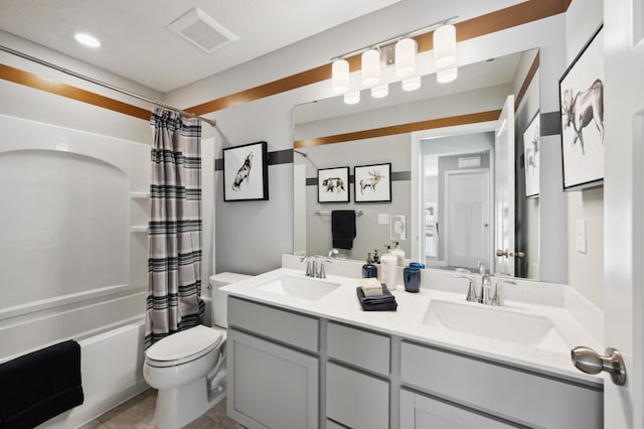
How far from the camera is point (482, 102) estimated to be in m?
1.40

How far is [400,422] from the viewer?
3.32 feet

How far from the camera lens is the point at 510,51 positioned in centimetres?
132

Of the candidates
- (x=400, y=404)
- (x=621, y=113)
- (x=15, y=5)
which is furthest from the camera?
(x=15, y=5)

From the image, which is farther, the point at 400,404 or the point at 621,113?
the point at 400,404

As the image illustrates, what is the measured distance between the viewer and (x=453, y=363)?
92 centimetres

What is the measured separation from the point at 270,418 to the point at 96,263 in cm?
192

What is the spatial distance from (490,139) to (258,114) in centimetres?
167

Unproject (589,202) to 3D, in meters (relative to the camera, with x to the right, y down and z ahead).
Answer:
(1.00, -0.04, 1.00)

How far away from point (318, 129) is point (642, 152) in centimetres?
162

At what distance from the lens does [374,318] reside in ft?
3.65

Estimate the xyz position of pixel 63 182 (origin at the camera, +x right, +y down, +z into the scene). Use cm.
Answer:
(-198, -24, 205)

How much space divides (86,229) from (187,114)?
4.06 feet

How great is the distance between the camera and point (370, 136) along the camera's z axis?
1729 mm

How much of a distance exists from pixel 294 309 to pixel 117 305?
201 cm

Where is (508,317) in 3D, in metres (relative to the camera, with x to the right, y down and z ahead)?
(0.80, 0.44, 1.15)

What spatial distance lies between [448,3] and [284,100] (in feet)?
3.85

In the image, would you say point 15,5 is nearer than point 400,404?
No

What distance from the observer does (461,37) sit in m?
1.44

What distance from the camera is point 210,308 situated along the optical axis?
7.76ft

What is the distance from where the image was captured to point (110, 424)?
1742 mm

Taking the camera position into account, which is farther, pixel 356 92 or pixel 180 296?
pixel 180 296

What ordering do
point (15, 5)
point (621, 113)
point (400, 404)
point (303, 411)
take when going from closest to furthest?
point (621, 113)
point (400, 404)
point (303, 411)
point (15, 5)
